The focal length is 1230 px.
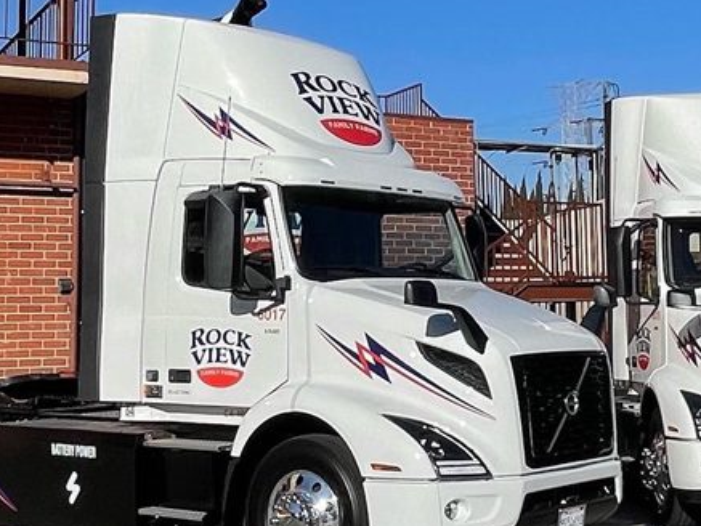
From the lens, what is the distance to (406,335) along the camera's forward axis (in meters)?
7.16

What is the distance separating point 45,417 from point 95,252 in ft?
4.70

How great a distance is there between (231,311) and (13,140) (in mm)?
5577

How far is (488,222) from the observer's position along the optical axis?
16.0 m

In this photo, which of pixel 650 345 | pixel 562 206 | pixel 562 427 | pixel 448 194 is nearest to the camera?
pixel 562 427

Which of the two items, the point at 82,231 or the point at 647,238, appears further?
the point at 647,238

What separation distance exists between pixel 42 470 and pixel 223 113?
2.74 m

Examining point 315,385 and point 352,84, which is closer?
point 315,385

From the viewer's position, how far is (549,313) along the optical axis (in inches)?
316

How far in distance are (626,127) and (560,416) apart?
180 inches

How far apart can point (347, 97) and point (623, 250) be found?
3.04 metres

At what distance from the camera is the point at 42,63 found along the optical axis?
1191 cm

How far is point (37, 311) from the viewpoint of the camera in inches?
497

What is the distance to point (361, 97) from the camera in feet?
29.1

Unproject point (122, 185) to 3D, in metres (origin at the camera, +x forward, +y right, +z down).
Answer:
(8.55, -1.56, -0.53)

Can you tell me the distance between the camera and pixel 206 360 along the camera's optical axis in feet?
26.4

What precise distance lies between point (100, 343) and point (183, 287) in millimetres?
842

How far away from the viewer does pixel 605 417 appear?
7754 millimetres

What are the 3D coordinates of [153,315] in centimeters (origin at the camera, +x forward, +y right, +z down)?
(831, -131, 35)

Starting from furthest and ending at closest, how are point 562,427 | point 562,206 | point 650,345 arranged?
point 562,206, point 650,345, point 562,427

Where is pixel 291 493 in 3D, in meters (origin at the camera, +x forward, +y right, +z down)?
(7.24, -0.35, 1.35)

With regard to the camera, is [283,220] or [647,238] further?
[647,238]

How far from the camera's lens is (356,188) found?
26.4 feet
